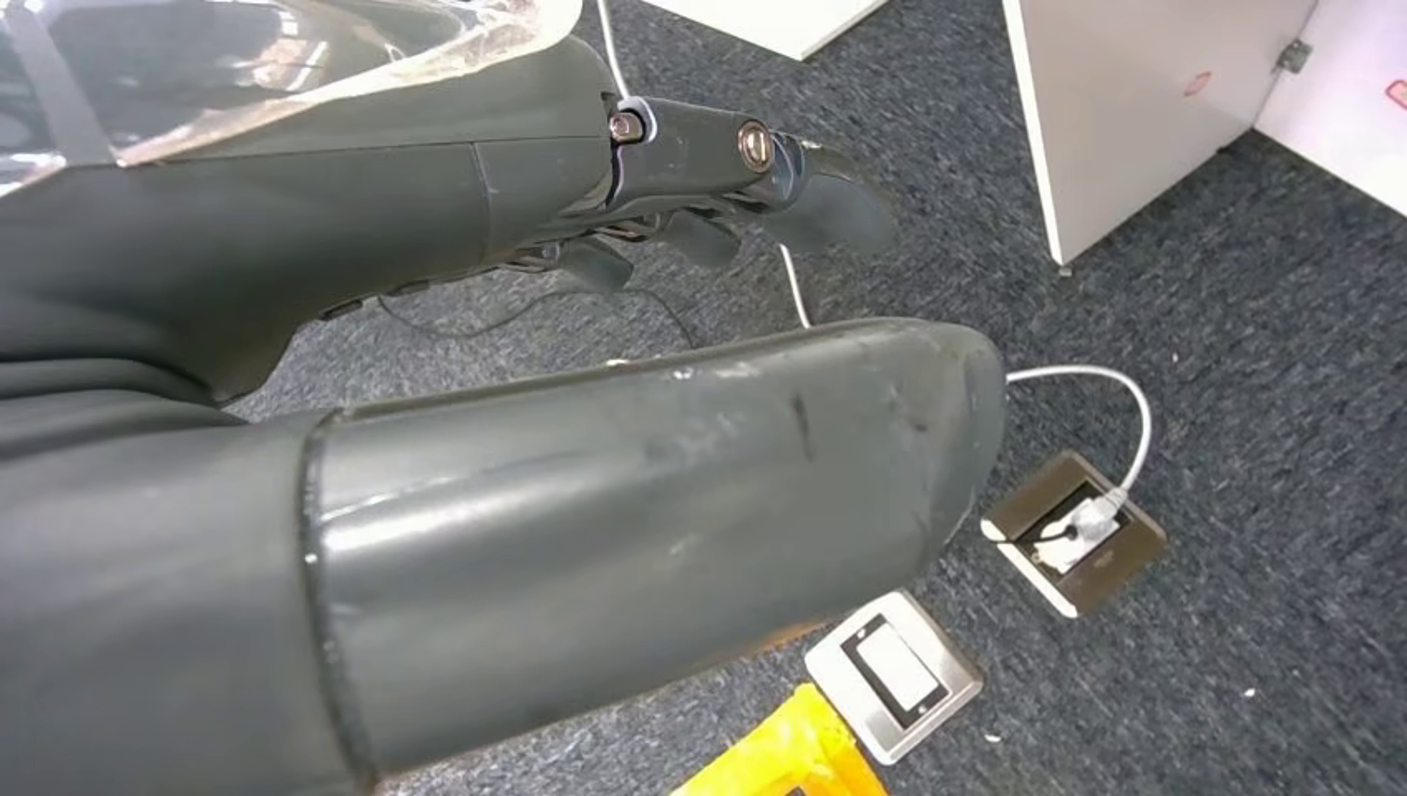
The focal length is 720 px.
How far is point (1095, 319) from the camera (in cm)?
74.3
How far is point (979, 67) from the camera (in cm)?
93.1
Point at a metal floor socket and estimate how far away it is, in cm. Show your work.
Location: (896, 679)
Edges: (841, 715), (943, 631)
Size in pixels = sqrt((943 - 841)**2 + (715 - 631)**2) = 132 px
True size ~ 12.2 cm
Depth = focal length * true size / size in pixels = 720 * 12.2 / 132 = 66.5 cm
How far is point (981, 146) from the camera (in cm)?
87.4
